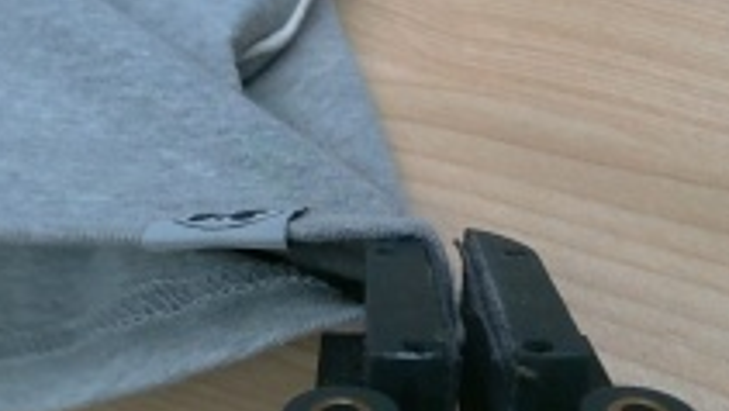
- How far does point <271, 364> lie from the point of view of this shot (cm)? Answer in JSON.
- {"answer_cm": 13.9}
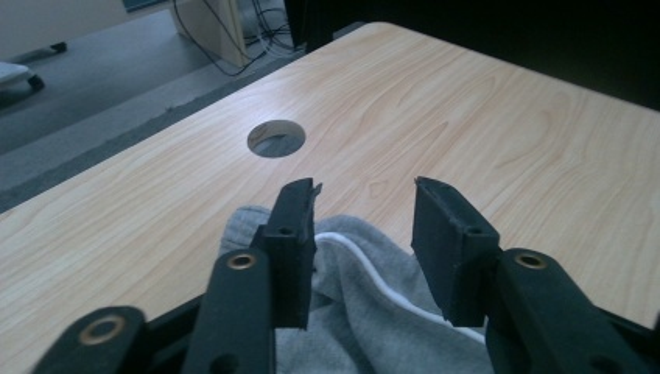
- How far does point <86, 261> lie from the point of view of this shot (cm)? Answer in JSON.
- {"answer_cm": 21.1}
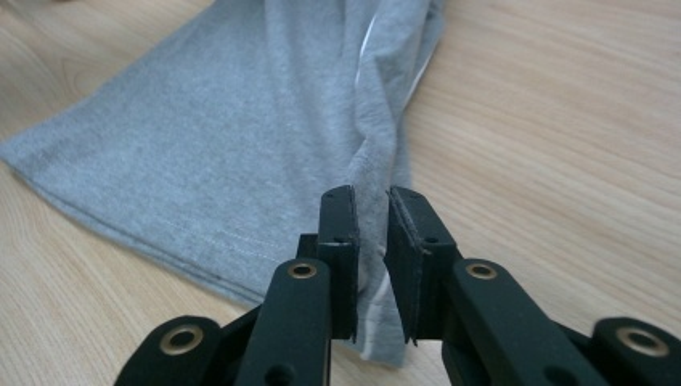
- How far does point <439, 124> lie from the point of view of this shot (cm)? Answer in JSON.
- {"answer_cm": 19.5}
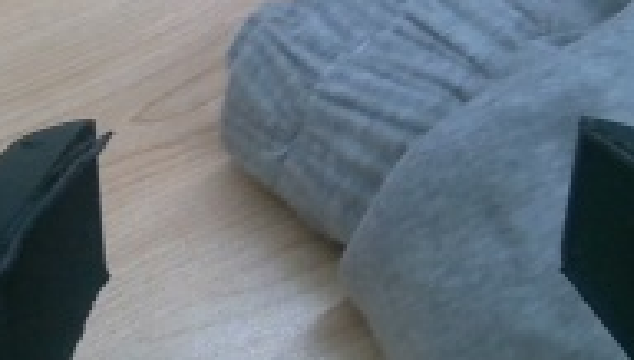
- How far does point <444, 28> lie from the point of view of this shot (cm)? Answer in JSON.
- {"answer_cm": 15.5}
